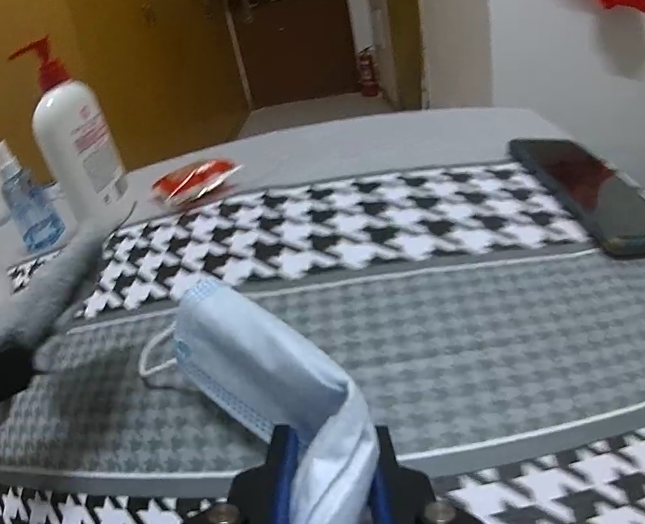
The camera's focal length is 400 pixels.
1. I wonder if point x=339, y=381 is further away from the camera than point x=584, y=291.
No
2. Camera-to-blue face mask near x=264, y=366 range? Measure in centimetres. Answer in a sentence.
The estimated depth of the blue face mask near x=264, y=366 from the camera is 12.1 centimeters.
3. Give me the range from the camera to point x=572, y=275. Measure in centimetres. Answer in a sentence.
Relative to the camera, point x=572, y=275 sits at a depth of 19.2 centimeters.
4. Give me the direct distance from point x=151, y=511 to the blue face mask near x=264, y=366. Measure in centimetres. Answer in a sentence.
Going straight from point x=151, y=511 to the blue face mask near x=264, y=366 covers 8.1 centimeters.
